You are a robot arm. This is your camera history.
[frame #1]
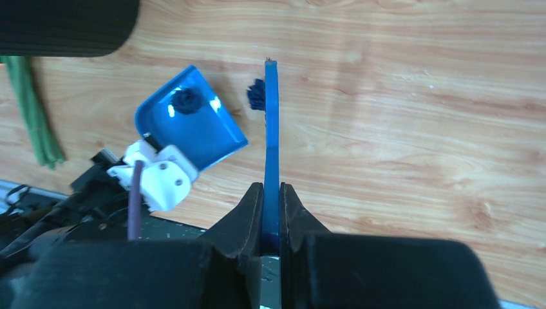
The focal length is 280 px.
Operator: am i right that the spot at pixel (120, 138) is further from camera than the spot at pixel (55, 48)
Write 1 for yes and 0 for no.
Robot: 1
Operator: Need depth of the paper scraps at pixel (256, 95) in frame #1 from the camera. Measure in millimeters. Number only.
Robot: 388
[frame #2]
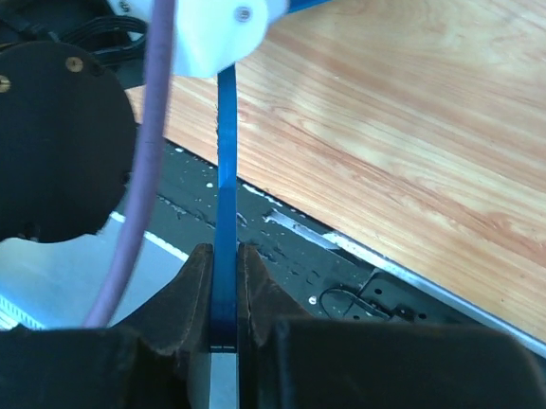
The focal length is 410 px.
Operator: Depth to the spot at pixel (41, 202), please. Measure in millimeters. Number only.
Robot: 103
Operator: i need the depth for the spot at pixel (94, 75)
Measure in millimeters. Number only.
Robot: 108
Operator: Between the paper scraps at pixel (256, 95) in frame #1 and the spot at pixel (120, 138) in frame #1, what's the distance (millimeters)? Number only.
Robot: 257
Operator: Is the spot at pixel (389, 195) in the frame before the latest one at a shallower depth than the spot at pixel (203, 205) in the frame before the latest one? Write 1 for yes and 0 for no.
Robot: 1
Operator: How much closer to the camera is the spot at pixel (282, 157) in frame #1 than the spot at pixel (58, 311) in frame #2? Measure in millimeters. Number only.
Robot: 211
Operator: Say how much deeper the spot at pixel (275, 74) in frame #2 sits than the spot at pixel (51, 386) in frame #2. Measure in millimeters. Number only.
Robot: 281
